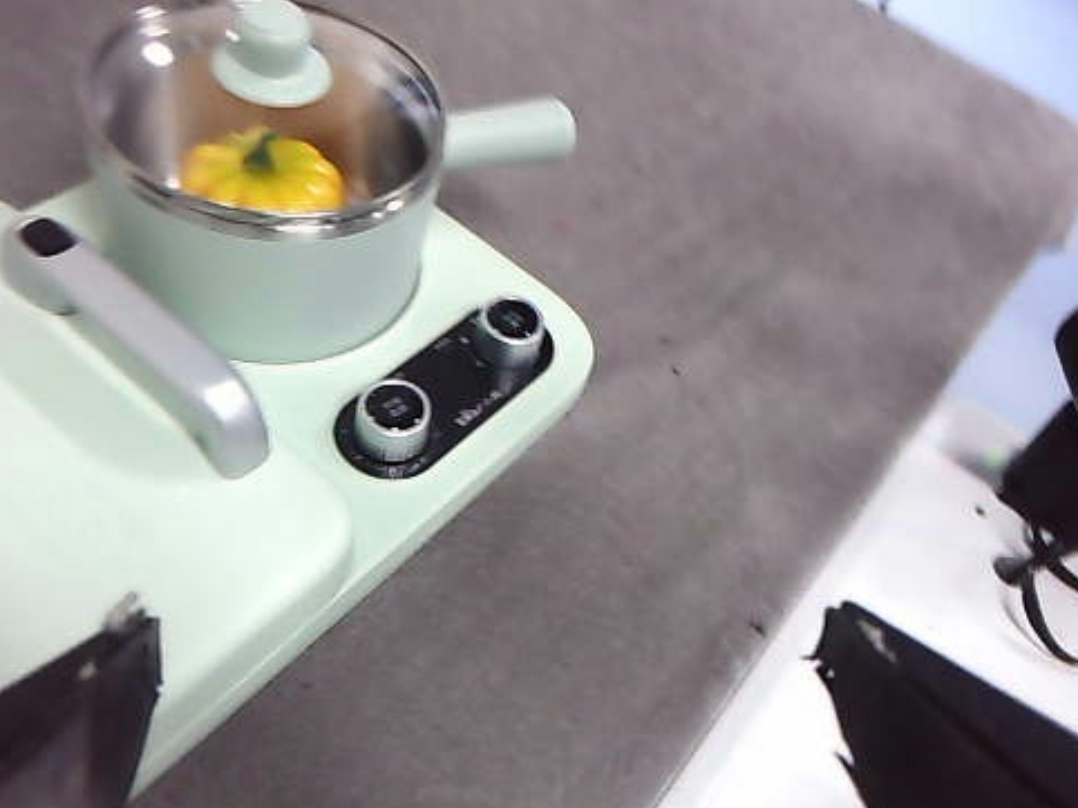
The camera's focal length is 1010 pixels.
> How wide is the lid at [200, 70] from the gripper's point of view? A rough figure will do. Reply in plain English.
Something like 10 centimetres.
> From this vantage point, how far off is the lid at [200, 70]? A rough figure will do. Reply in plain English.
I'd say 45 centimetres.
